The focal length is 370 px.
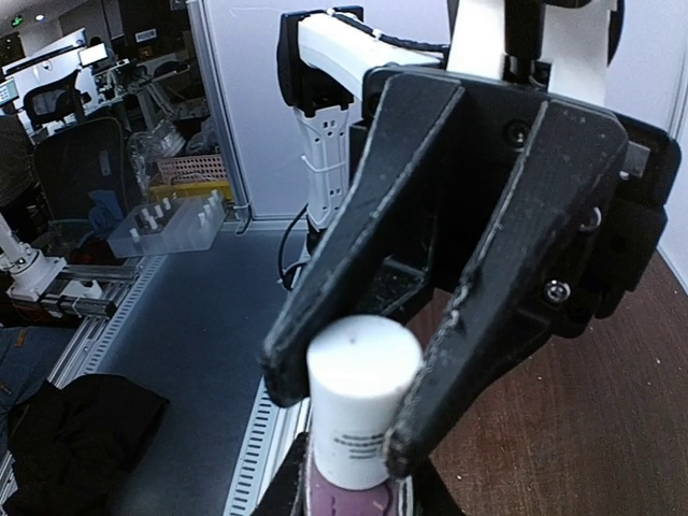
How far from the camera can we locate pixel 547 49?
82 mm

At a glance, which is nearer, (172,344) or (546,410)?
(546,410)

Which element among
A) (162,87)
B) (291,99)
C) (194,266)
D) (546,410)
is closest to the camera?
(291,99)

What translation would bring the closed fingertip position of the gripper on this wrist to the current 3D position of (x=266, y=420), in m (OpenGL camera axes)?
(-0.117, -0.175, -0.371)

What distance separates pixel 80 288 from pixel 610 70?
1.282m

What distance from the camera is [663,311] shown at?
0.516 meters

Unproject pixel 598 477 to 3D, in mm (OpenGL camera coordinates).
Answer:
(322, -287, -333)

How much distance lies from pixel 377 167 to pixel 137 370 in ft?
2.089

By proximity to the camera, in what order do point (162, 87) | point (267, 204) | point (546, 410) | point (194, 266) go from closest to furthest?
point (546, 410), point (194, 266), point (267, 204), point (162, 87)

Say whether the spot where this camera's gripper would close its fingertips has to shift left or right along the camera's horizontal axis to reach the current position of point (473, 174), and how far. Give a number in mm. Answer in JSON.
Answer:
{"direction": "right", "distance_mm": 31}

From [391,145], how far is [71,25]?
5.353 metres

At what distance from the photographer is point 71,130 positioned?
109.1cm

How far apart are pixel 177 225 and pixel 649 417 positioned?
0.984 metres

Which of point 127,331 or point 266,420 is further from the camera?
point 127,331

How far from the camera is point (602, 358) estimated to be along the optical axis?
18.55 inches

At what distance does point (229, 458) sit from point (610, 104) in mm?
935

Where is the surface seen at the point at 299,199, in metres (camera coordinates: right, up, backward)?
(-0.114, 0.129, -0.828)

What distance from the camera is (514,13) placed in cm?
7.9

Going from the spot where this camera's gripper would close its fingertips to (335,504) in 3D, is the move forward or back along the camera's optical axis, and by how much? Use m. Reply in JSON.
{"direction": "back", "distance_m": 0.032}

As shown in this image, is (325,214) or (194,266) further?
(194,266)

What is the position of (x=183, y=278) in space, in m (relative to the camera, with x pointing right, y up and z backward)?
(-0.349, -0.049, -0.715)

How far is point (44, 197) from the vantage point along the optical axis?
1.160 meters

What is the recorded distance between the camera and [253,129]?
0.727 meters

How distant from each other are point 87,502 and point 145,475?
0.098 meters

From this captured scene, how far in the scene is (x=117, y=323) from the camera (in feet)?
2.061

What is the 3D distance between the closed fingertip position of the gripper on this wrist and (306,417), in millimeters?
416

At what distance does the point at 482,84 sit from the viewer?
0.077 m
